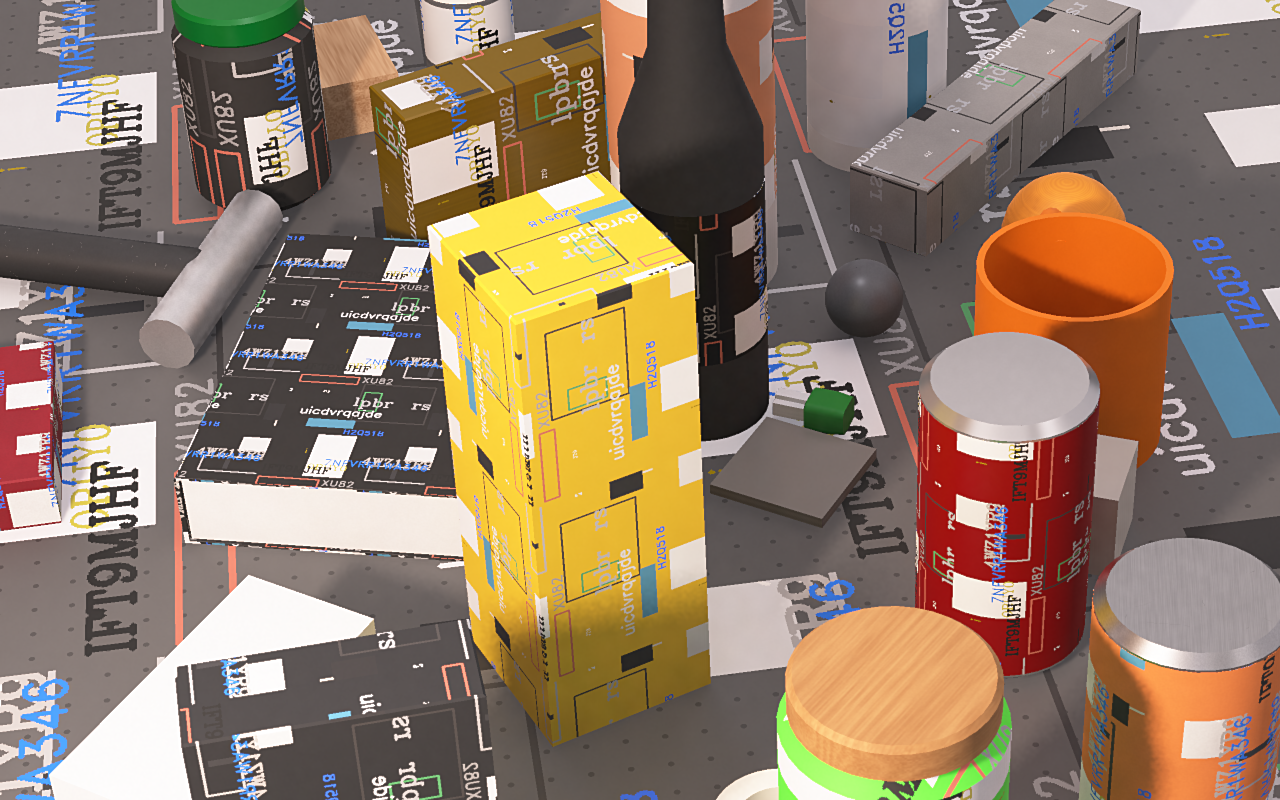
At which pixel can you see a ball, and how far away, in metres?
[864, 298], 1.225 metres

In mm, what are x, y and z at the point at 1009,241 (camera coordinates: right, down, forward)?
(156, -67, 1166)

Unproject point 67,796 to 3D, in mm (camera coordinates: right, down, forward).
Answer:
(-198, 137, 960)

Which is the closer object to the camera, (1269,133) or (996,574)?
(996,574)

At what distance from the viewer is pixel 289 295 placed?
4.053 feet

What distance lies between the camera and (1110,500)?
1.09 meters

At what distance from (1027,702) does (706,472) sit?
0.624ft

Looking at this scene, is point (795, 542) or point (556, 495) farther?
point (795, 542)

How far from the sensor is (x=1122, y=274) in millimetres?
1175

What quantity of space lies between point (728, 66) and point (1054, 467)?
0.728ft

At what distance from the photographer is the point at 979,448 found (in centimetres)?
99.6

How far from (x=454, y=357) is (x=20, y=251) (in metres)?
0.38

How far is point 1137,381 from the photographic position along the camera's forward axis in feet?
3.72

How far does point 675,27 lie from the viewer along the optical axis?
1.09 meters

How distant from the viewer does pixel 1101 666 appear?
0.92 m

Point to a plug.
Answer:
(816, 409)

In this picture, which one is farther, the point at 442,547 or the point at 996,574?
the point at 442,547

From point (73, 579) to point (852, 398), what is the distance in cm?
33.7

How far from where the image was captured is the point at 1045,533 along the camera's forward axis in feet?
3.34
